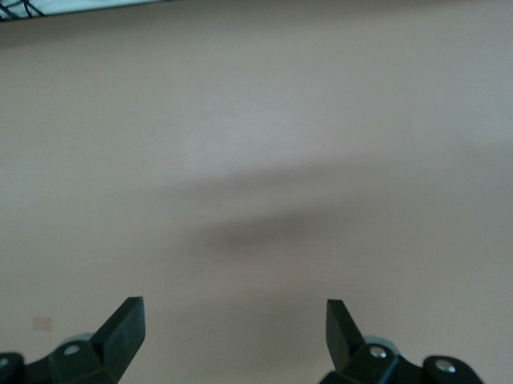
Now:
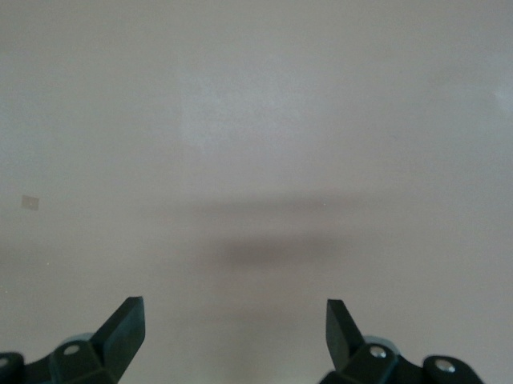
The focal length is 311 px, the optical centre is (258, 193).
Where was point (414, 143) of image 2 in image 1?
[450, 209]
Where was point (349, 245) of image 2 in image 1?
[394, 323]
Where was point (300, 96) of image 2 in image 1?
[325, 175]
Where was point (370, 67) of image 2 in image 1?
[396, 136]
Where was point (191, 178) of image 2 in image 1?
[217, 275]
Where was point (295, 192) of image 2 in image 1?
[330, 276]
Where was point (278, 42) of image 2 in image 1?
[294, 122]
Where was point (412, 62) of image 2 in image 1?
[439, 125]
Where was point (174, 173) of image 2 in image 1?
[197, 273]
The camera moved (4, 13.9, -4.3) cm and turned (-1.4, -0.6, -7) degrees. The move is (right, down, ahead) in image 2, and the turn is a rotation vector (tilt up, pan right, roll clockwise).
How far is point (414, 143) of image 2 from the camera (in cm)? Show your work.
Match in image 1: (450, 209)
Lens distortion: small
Without the rotation = (450, 209) rotated by (1.4, 0.6, 7) degrees = (451, 225)
Parallax in y = 225 - 143 = 82 px
Pixels from centre = 225 - 193 = 32 px
Depth = (focal length · move down - pixels from centre · move ahead) / parallax = (311 · 13.9 - 32 · (-4.3)) / 82 = (4322.9 - (-137.6)) / 82 = 4460.5 / 82 = 54.4 cm
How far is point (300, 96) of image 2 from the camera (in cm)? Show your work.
Match in image 1: (325, 175)
Lens distortion: small
Without the rotation = (325, 175) rotated by (1.4, 0.6, 7) degrees = (331, 176)
Parallax in y = 176 - 96 = 80 px
Pixels from centre = 176 - 193 = -17 px
Depth = (focal length · move down - pixels from centre · move ahead) / parallax = (311 · 13.9 - (-17) · (-4.3)) / 80 = (4322.9 - 73.1) / 80 = 4249.8 / 80 = 53.1 cm
